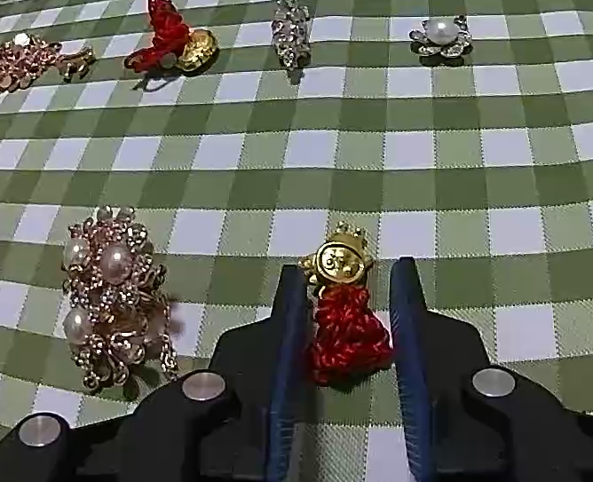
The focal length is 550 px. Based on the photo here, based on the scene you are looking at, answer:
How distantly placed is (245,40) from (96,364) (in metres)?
0.13

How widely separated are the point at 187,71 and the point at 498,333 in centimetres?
13.7

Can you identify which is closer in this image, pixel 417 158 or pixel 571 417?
pixel 571 417

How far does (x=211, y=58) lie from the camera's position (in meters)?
0.19

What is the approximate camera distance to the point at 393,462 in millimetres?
111

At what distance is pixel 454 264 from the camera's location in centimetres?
13.2

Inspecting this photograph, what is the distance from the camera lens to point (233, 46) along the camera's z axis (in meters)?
0.19

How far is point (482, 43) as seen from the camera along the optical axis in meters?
0.17

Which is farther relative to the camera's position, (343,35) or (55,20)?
(55,20)

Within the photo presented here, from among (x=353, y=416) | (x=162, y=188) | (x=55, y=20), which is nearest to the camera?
(x=353, y=416)

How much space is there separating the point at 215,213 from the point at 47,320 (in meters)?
0.06

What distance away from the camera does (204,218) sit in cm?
15.2

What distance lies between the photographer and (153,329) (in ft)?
0.43

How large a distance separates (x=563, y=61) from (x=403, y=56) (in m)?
0.06

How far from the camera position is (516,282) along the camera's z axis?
12.6 centimetres

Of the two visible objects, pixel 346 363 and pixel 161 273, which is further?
pixel 161 273

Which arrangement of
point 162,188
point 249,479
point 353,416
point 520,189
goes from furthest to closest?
point 162,188
point 520,189
point 353,416
point 249,479

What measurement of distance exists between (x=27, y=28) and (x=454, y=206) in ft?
0.71

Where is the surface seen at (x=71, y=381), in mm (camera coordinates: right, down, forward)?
(-59, 39, 133)

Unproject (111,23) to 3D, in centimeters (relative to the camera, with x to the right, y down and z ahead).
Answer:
(-8.3, -9.2, 21.5)

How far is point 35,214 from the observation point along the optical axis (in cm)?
16.5

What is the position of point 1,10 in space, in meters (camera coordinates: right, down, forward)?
(-0.166, -0.117, 0.247)

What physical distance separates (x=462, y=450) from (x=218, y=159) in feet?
0.39
